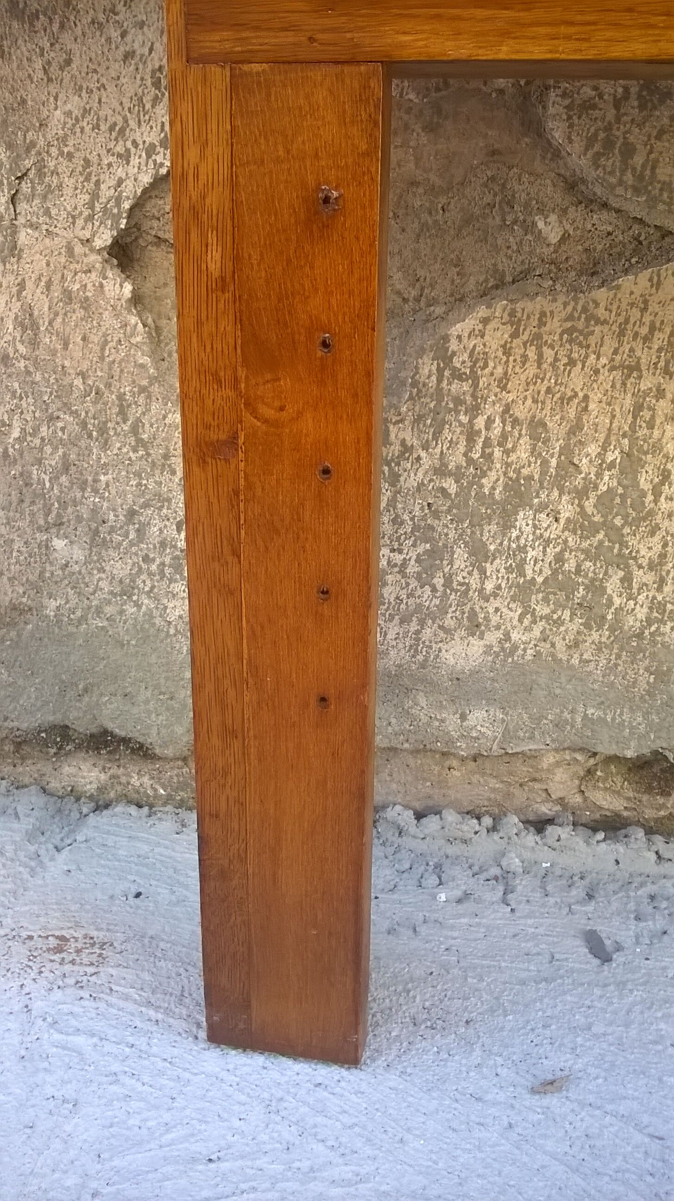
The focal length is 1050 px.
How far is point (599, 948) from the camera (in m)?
0.638
